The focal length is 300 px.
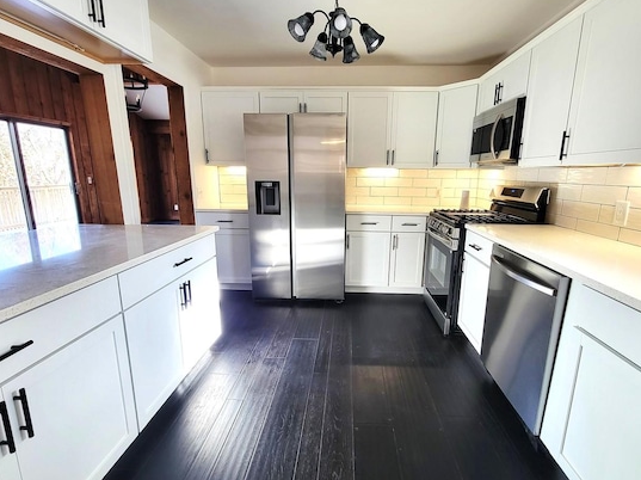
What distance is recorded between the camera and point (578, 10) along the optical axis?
5.13 ft

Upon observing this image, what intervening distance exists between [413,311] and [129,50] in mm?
2955

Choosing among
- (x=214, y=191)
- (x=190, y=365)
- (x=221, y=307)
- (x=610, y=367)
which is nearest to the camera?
(x=610, y=367)

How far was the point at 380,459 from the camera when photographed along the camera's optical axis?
4.71 feet

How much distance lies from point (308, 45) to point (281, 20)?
1.77 ft

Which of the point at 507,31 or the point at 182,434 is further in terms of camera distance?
the point at 507,31

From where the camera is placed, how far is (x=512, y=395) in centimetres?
161

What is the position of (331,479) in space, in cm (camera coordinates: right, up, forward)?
(5, -105, 134)

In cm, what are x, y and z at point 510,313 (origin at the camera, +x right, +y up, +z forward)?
(105, -40, 163)

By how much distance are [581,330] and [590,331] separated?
1.7 inches

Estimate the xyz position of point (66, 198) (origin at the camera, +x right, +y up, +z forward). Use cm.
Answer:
(-298, 49, 359)

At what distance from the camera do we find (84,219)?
3.43m

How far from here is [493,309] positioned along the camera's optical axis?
5.94 ft

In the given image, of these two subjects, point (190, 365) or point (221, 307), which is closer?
point (190, 365)

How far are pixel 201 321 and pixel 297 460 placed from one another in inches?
42.0

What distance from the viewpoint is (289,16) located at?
7.60ft

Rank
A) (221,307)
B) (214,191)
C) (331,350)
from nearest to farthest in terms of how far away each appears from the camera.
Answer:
1. (331,350)
2. (221,307)
3. (214,191)

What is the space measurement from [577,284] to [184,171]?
3341 millimetres

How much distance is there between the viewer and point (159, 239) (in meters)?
1.76

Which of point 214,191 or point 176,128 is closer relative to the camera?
point 176,128

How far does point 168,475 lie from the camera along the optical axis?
4.51 feet

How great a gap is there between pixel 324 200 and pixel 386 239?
80 centimetres

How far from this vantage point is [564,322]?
1.28 m
